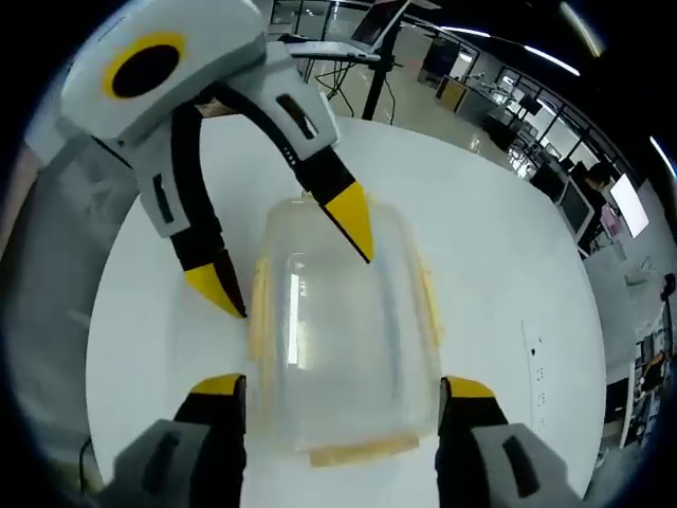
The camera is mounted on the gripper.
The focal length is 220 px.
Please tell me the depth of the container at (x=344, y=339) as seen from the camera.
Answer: ~7.5 inches
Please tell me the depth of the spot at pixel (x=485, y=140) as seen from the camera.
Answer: ~105.1 inches
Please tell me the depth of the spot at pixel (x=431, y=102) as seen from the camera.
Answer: ~117.3 inches
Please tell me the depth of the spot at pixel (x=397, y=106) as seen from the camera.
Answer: ~91.5 inches
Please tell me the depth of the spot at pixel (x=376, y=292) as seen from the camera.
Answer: ~8.5 inches
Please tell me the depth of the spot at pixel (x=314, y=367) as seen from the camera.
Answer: ~6.9 inches
